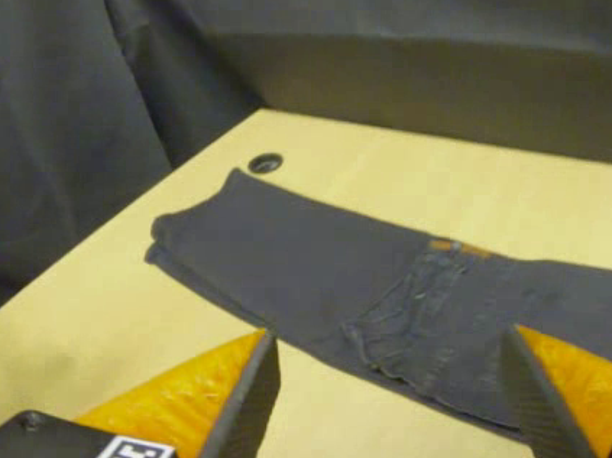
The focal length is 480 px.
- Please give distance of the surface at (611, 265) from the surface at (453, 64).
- 0.338 metres
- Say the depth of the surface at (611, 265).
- 0.397 metres
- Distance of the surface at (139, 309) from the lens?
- 0.498 metres
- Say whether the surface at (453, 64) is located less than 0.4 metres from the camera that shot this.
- No
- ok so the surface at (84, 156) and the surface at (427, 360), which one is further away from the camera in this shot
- The surface at (84, 156)
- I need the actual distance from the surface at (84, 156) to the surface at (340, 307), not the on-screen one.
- 0.759 metres
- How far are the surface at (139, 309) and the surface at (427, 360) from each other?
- 0.319 metres
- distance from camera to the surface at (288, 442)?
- 0.349 metres
